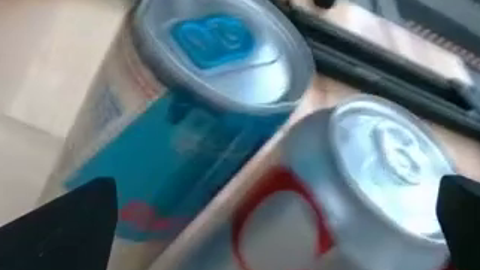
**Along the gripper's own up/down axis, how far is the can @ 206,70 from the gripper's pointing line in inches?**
It's 0.9 in up.

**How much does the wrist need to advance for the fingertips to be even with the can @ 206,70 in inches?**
0.8 in or so.

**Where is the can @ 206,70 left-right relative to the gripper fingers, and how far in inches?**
0.7 in to the left to line up with the can @ 206,70.

